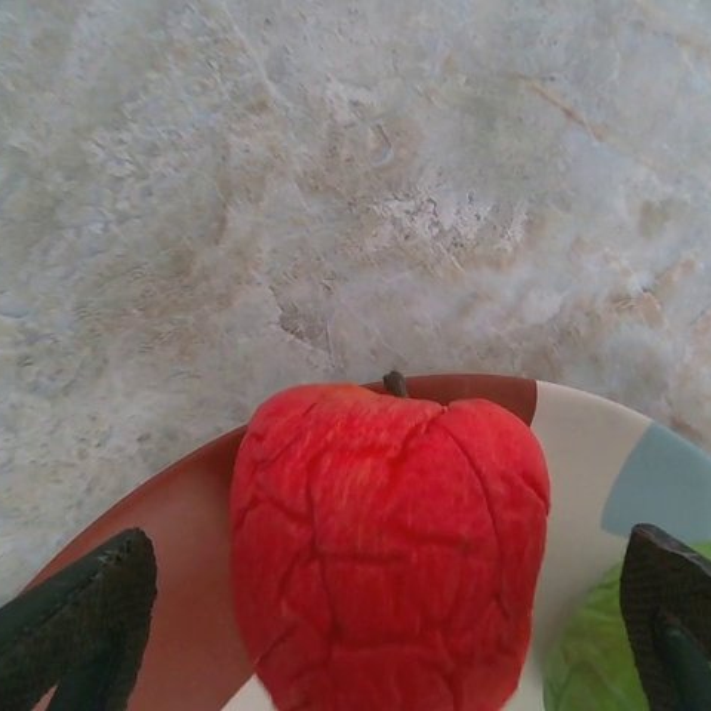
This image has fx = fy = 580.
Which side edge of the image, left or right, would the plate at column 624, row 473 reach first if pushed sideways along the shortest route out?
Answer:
right
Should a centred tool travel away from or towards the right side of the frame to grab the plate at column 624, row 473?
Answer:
towards
